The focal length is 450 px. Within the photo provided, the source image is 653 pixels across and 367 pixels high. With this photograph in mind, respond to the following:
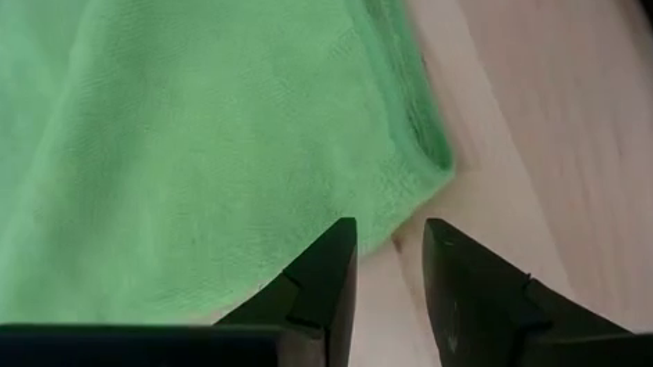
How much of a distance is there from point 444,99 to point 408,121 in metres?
0.015

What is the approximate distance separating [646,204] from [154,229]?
0.513ft

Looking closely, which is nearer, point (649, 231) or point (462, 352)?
point (462, 352)

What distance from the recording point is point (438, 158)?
142 millimetres

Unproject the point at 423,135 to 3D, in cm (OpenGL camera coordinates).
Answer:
(3.1, 1.6, -14.2)

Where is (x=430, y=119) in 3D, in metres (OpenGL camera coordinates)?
(0.034, 0.021, -0.143)

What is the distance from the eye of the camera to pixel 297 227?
14.7 centimetres

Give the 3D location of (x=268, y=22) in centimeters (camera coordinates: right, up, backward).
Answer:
(-2.0, 5.4, -15.1)

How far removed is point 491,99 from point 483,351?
0.094 meters

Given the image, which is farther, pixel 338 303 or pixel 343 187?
pixel 343 187

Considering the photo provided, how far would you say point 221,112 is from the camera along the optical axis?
6.04 inches

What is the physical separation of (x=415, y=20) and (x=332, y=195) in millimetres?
66

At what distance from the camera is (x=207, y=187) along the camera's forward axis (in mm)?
153

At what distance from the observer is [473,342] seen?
7.3 centimetres

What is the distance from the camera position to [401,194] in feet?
0.466

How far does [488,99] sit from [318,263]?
0.302 feet

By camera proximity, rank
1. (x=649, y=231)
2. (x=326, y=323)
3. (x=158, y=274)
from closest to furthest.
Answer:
1. (x=326, y=323)
2. (x=649, y=231)
3. (x=158, y=274)

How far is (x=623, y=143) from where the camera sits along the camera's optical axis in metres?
0.129

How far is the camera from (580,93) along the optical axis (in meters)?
0.133

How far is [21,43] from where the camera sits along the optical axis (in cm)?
17.6

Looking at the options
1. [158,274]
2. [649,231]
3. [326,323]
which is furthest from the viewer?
[158,274]

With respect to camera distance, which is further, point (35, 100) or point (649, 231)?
point (35, 100)
